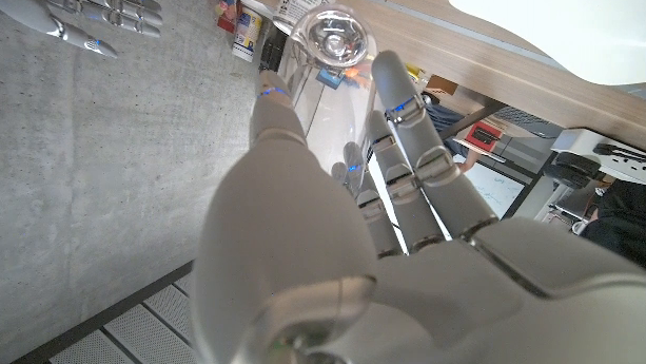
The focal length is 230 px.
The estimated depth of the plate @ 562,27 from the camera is 22.1 centimeters.
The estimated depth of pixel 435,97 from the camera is 109.8 centimeters.
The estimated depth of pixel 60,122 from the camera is 82.0 centimeters.
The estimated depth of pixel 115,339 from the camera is 115.2 centimeters.
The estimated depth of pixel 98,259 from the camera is 111.3 centimeters.
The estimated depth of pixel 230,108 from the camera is 146.2 centimeters.
